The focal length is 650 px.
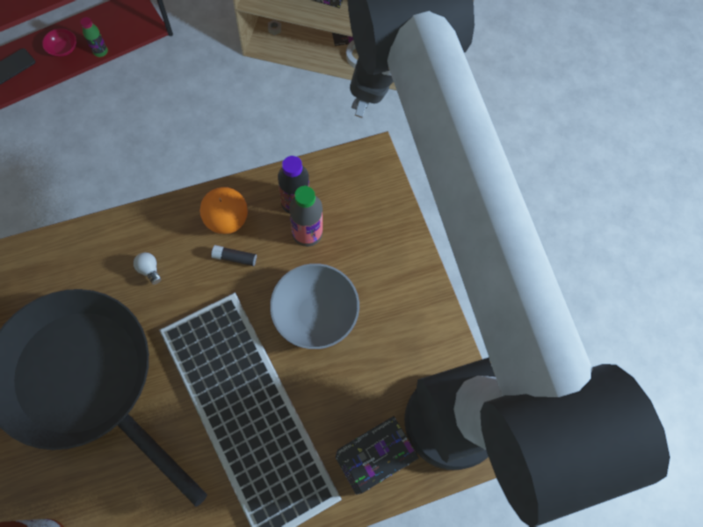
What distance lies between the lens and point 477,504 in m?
1.590

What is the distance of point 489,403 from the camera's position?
566 mm

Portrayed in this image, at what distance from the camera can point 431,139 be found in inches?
26.34

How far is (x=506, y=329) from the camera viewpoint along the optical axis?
1.906 feet

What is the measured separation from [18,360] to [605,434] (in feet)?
2.829

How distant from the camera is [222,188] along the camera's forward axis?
3.448 feet

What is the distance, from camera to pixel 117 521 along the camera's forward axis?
928mm

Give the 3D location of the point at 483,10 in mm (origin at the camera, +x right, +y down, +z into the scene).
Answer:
(434, -828, 2120)

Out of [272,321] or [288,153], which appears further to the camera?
[288,153]

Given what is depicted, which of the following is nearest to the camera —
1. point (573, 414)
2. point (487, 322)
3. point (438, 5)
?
point (573, 414)

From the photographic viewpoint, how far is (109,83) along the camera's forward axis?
6.440 feet

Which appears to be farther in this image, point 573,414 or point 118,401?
point 118,401

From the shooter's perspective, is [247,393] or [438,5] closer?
[438,5]

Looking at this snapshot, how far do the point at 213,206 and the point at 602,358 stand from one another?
3.888 feet

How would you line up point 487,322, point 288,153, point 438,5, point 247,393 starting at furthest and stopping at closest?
1. point 288,153
2. point 247,393
3. point 438,5
4. point 487,322

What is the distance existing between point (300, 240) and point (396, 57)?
1.375 ft

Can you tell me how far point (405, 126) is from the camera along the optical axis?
1.954 m

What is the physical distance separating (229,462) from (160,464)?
0.100 metres

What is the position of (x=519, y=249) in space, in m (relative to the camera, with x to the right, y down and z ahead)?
(0.157, -0.013, 0.601)

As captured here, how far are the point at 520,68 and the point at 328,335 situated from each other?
1378 mm

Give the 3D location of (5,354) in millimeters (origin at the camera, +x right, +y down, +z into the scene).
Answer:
(-524, 138, 980)

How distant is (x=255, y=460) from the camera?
95.1 centimetres

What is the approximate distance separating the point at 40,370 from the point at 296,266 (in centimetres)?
42.5
